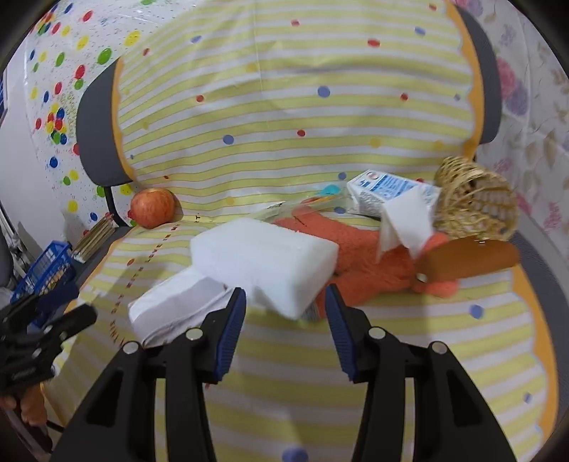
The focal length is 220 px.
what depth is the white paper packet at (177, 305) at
15.8 cm
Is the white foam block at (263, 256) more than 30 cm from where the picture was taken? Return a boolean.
false
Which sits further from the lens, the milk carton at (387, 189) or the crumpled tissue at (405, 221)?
the milk carton
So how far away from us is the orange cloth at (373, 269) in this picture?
16.8 cm
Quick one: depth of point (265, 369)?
12.7 cm
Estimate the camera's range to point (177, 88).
21.6 cm
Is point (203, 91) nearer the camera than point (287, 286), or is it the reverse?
point (287, 286)
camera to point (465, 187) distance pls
14.6 cm
